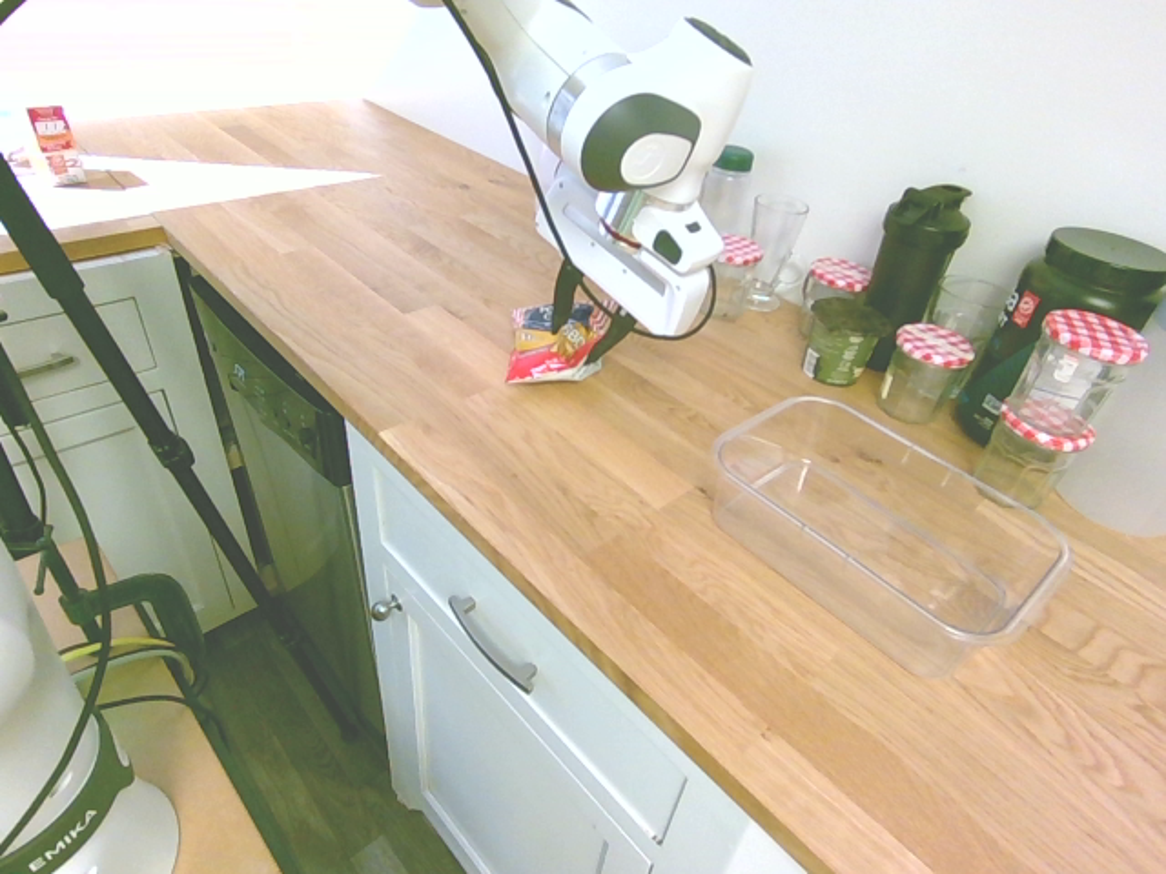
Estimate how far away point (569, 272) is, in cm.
75.4
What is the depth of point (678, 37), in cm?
54.8
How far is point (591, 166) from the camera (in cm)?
54.0
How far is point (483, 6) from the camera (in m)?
0.508
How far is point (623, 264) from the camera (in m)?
0.696
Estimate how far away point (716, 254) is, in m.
0.666
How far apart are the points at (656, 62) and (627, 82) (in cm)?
3.7
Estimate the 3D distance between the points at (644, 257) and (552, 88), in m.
0.177
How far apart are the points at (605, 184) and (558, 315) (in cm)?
25.1
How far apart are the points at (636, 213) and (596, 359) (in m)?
0.183
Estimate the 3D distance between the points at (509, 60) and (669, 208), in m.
0.181
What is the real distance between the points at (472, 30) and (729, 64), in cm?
19.9
